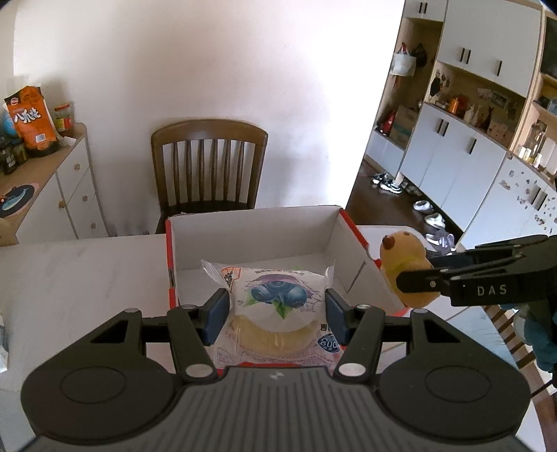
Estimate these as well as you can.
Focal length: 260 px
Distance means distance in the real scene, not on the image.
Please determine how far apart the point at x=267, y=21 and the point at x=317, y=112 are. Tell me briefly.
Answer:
Close to 17.9 inches.
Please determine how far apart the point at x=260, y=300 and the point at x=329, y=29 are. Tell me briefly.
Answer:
Close to 42.8 inches.
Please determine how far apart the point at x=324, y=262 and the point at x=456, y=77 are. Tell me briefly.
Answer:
Close to 105.0 inches.
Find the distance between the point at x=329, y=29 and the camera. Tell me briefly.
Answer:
Estimated at 31.1 inches.
